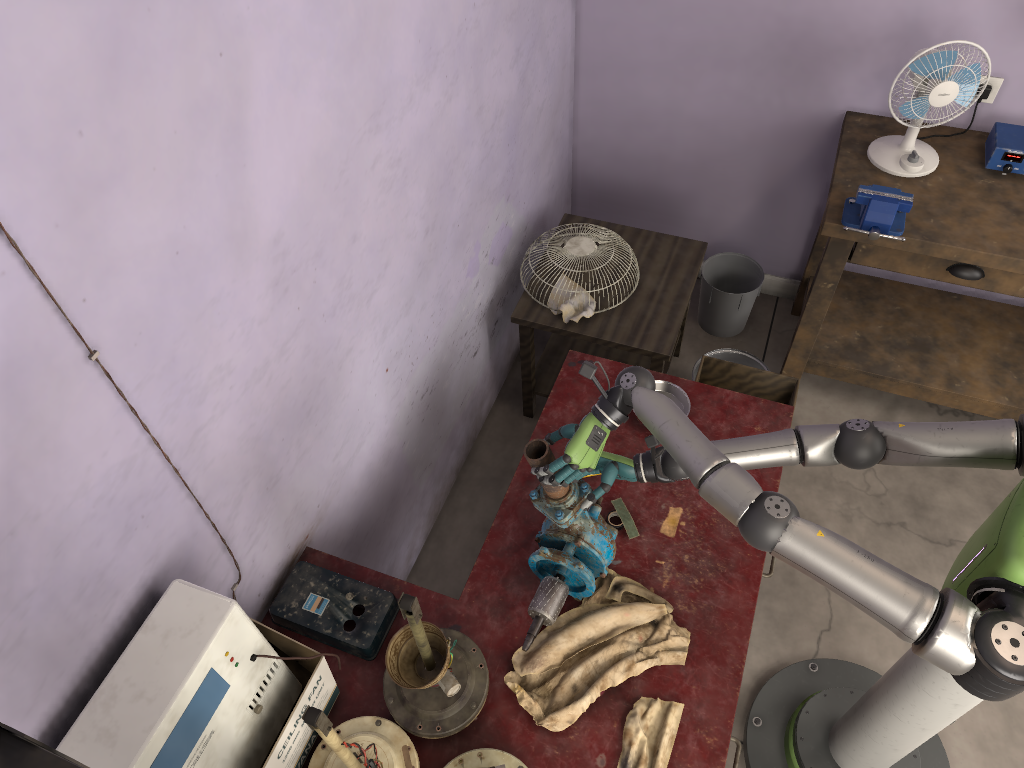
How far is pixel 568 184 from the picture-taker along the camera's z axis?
3.21 m

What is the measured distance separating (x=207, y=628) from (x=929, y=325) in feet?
8.68

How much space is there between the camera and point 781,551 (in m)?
1.18

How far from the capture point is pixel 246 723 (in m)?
1.38

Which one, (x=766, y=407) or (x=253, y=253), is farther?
(x=766, y=407)

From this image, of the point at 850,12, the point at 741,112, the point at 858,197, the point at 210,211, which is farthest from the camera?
the point at 741,112

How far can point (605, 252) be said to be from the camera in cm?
267.6

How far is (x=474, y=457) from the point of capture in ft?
9.29

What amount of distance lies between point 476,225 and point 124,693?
61.57 inches

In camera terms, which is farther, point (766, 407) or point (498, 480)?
point (498, 480)

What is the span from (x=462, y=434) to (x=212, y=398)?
1441 millimetres

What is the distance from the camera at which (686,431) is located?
128.7 cm

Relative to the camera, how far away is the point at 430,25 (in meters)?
1.71

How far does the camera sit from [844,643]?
92.29 inches

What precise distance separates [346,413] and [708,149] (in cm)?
184.2

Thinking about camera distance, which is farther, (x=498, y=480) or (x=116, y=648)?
(x=498, y=480)

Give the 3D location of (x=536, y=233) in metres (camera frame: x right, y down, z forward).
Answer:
(0.094, -0.578, 2.943)

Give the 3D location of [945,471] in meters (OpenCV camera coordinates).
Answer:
(1.532, 0.309, 2.710)

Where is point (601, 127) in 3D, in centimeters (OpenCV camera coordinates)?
(35.0, -100.3, 299.9)

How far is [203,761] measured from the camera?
1.27 m

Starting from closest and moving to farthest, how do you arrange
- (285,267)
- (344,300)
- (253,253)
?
(253,253) → (285,267) → (344,300)

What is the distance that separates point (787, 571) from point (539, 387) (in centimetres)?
104.7

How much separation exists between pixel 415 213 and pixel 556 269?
2.757ft
